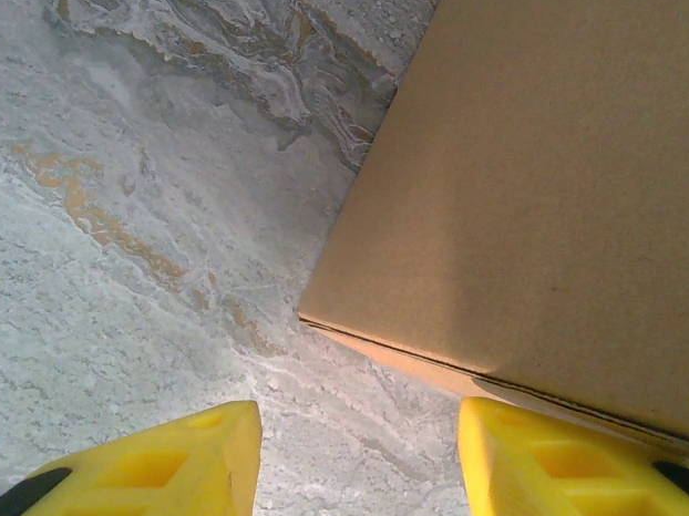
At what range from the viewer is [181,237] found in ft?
0.567

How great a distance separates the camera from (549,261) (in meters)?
0.090

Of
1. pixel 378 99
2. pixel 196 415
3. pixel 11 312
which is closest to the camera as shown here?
pixel 196 415

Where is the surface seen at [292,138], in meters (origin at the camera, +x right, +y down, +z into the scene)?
(-0.023, -0.053, 0.193)

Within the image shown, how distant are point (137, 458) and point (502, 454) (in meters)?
0.058

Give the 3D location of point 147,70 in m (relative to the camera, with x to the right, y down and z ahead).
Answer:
(-0.076, -0.073, 0.168)

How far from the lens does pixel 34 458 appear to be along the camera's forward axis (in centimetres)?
15.2

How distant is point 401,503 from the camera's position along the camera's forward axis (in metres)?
0.214

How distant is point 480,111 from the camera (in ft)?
0.444

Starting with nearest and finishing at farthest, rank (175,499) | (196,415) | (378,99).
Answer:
1. (175,499)
2. (196,415)
3. (378,99)

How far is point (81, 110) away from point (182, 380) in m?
0.108

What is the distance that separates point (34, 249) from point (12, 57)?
0.067 m

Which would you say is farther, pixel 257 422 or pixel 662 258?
pixel 257 422

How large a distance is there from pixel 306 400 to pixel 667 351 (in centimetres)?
15.3

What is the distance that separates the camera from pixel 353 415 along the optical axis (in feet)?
0.669

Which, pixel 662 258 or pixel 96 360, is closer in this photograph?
pixel 662 258

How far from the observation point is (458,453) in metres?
0.229

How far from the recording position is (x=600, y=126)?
0.092 m

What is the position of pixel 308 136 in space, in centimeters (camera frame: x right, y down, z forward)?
(-1.6, -5.5, 19.6)

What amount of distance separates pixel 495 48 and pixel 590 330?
4.22 inches

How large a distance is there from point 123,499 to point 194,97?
155mm

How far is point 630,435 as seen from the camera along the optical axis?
0.067m

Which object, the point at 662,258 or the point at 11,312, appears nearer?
the point at 662,258
